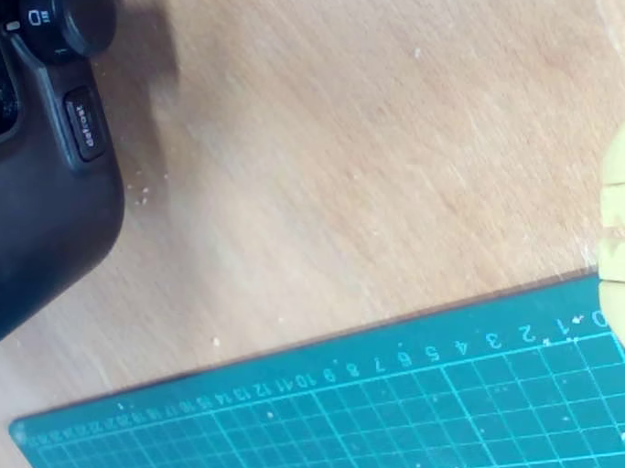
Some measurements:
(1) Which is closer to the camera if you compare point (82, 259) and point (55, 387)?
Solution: point (82, 259)
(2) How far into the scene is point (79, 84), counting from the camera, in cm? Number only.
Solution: 27.8
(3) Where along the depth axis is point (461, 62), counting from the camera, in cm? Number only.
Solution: 27.3
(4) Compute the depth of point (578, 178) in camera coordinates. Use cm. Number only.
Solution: 27.7
